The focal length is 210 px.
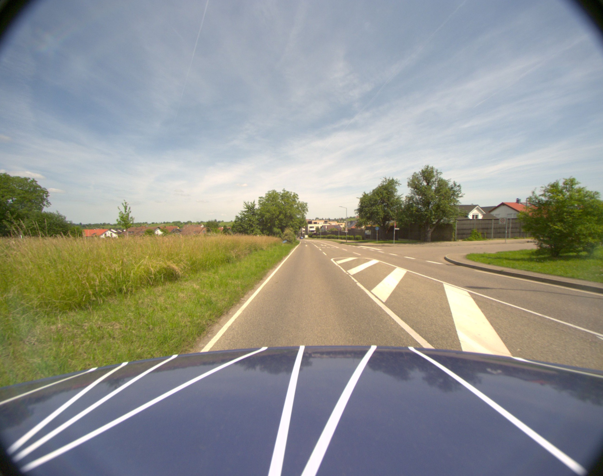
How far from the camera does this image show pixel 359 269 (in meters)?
10.4

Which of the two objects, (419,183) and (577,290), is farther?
(419,183)

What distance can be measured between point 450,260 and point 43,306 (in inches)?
661

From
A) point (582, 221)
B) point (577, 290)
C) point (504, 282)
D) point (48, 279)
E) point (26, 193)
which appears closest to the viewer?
point (48, 279)

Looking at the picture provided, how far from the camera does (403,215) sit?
3367 centimetres

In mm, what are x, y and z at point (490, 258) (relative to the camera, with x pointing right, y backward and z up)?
(13321, -14986, -1287)

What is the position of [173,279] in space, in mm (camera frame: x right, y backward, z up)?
(-3427, -5632, -1042)

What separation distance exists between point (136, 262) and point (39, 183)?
72.3 metres

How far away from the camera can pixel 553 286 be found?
262 inches

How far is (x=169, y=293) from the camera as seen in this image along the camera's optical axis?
16.7 ft

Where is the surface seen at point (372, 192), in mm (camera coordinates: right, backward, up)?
(14515, -44018, 9902)

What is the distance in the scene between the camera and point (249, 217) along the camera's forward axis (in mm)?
44613

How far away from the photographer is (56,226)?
43.6 meters

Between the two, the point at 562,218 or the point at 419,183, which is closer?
the point at 562,218

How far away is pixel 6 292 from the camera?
3.02 m

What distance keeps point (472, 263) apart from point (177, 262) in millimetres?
14850

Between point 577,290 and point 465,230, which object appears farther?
point 465,230

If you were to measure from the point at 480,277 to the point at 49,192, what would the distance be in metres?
78.4

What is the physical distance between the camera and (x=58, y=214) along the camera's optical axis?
145 feet

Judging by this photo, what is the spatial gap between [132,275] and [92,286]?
1507mm

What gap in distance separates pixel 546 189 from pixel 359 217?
92.5 feet

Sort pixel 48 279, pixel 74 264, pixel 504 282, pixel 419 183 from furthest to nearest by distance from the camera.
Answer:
pixel 419 183 > pixel 504 282 > pixel 74 264 > pixel 48 279

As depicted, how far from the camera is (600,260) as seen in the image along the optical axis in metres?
10.4
